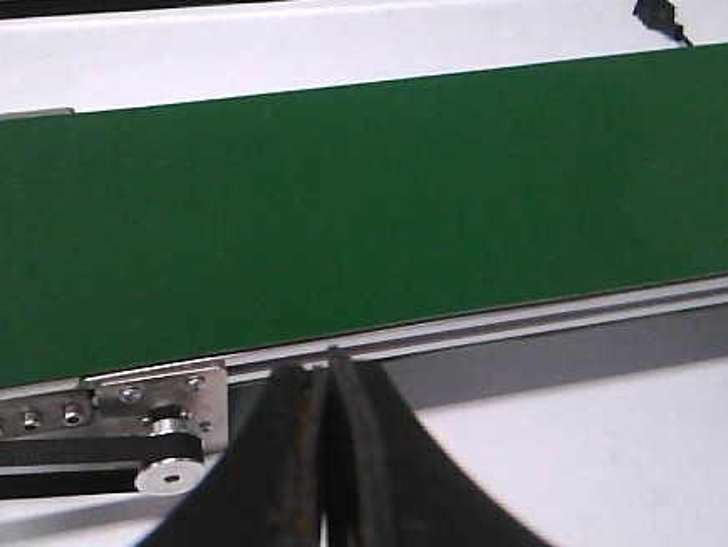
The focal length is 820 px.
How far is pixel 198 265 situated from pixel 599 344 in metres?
0.199

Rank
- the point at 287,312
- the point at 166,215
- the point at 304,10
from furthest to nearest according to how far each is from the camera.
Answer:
the point at 304,10 → the point at 166,215 → the point at 287,312

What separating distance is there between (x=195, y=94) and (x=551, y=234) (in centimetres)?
25.4

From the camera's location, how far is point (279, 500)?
0.264 feet

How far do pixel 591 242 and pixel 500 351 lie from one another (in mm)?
74

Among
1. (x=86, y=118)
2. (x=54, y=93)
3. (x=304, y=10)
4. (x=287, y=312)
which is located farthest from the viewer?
(x=304, y=10)

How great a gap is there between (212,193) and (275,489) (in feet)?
0.967

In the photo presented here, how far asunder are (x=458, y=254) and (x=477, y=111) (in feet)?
0.315

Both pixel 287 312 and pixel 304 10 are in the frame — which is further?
pixel 304 10

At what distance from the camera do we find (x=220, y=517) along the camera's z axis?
0.252ft

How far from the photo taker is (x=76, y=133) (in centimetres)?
38.3

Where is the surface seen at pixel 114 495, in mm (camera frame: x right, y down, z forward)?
(-105, 93, 348)

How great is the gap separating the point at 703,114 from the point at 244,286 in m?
0.253

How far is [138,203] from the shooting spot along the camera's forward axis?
35.9cm

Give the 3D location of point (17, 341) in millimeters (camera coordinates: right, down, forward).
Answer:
(-132, 26, 310)

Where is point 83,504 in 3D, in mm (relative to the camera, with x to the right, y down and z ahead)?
(-117, 96, 345)

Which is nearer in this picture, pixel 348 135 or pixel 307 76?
pixel 348 135

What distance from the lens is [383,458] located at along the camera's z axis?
0.294ft

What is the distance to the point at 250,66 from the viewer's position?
52.9cm

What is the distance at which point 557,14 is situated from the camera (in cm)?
59.0

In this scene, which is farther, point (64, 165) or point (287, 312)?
point (64, 165)

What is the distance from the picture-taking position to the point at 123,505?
0.347 metres

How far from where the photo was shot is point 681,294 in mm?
358
